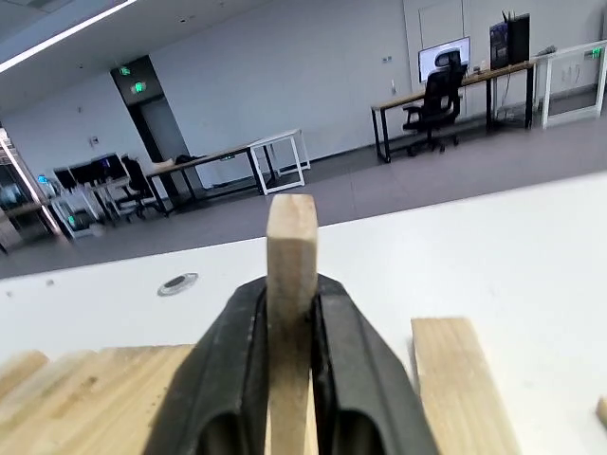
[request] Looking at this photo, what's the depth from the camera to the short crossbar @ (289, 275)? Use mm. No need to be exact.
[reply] 74 mm
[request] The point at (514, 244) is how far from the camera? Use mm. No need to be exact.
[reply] 294 mm
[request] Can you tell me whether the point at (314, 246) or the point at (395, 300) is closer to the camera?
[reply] the point at (314, 246)
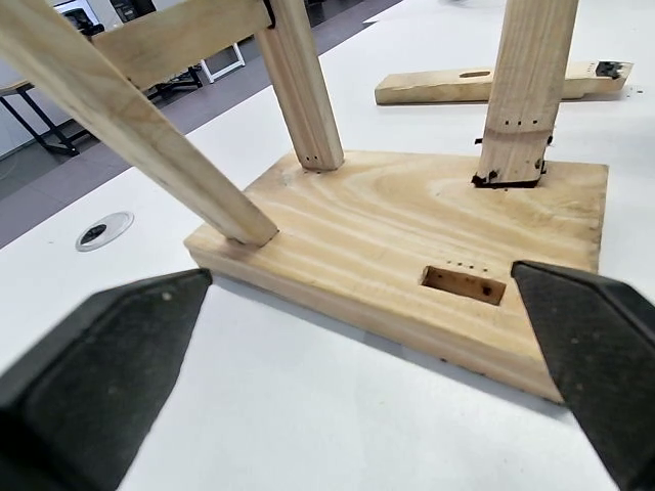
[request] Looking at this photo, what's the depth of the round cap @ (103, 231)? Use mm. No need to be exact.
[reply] 327 mm
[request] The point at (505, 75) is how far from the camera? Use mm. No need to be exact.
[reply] 170 mm
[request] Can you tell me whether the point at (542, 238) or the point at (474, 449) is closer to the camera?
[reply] the point at (474, 449)
